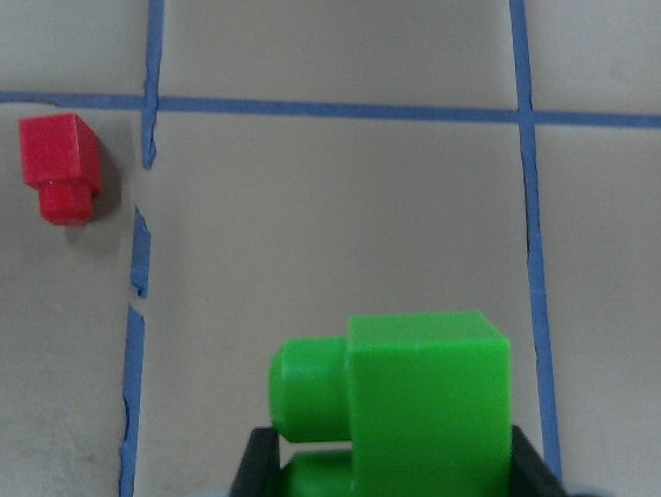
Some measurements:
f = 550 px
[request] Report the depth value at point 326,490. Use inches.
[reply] It's roughly 5.4 in from the lens.
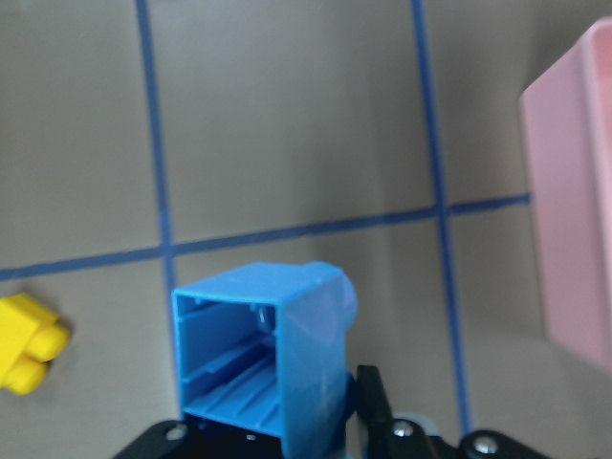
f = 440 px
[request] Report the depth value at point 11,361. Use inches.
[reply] It's roughly 13.7 in from the lens.
